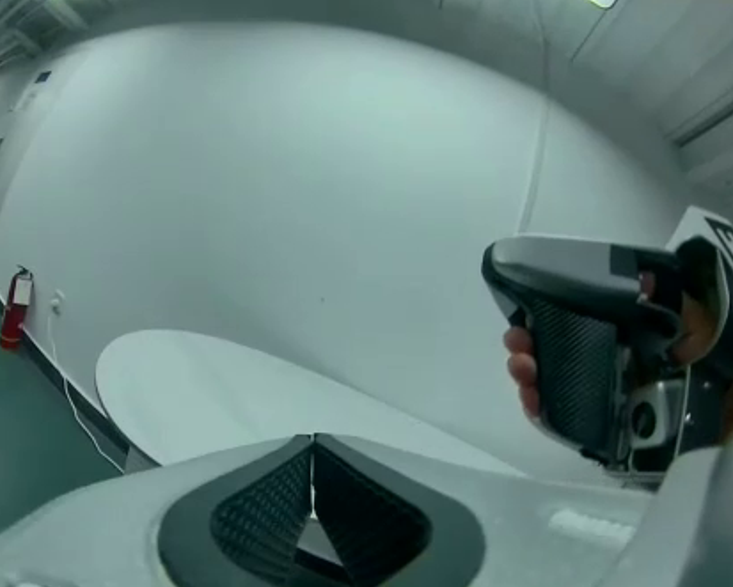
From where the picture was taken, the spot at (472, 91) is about 36.4 in away.
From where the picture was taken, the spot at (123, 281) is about 33.0 in away.
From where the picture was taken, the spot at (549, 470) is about 34.3 in away.
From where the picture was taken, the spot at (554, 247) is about 5.0 in away.
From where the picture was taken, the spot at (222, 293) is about 33.4 in away.
